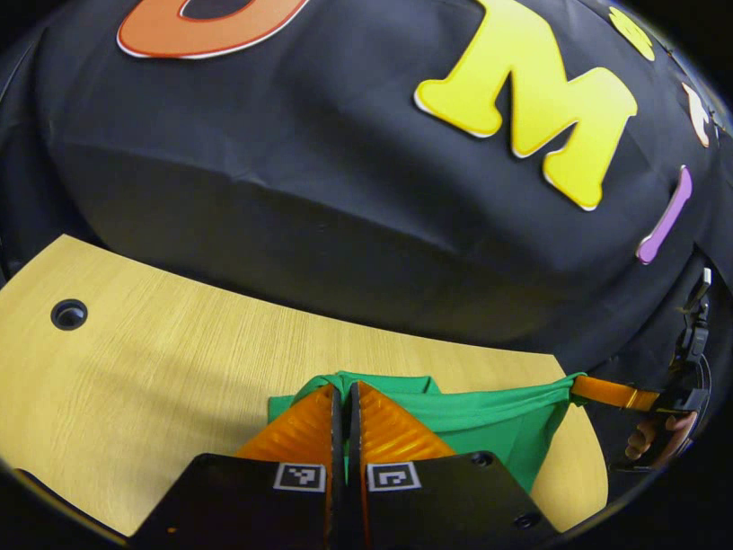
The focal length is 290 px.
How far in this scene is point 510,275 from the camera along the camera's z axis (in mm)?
412

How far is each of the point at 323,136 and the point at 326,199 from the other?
0.08m

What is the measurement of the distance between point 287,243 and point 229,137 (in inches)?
6.37

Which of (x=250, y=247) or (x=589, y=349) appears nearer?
(x=250, y=247)

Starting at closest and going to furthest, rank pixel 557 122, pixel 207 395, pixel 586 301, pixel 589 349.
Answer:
pixel 207 395, pixel 557 122, pixel 586 301, pixel 589 349

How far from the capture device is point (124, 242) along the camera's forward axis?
0.993 ft

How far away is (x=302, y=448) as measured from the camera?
79 millimetres

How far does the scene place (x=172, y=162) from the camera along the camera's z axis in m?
0.25

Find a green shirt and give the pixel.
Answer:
[487, 417]

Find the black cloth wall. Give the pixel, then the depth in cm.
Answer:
(334, 192), 31.0 cm

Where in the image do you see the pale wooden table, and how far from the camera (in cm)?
(154,363), 22.9 cm

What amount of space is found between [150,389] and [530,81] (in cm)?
58.1

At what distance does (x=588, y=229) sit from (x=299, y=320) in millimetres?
490

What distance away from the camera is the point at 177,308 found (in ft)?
1.00

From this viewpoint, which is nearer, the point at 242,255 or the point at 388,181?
the point at 388,181

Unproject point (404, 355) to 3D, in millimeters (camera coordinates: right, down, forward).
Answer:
(59, 139, 419)

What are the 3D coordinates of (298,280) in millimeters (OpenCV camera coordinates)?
(-92, 9, 381)

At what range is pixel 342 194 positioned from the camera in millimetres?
311

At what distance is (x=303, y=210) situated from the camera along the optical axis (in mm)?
318

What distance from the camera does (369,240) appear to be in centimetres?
35.2
